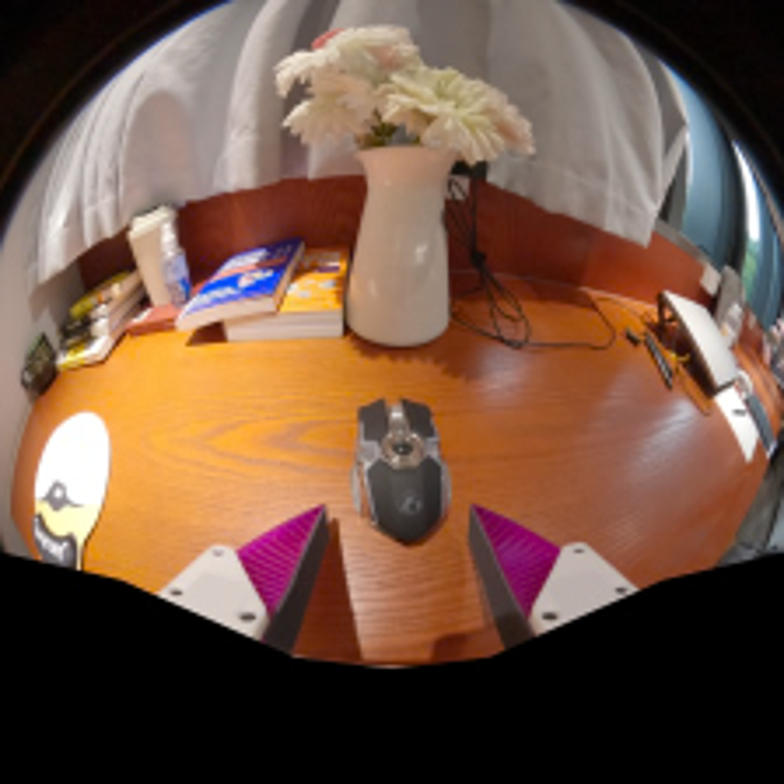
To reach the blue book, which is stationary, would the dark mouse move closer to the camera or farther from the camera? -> farther
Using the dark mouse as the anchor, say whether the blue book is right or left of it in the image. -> left
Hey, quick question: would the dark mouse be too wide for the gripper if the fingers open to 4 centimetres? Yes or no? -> yes
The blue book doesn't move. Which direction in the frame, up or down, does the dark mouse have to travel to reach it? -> up
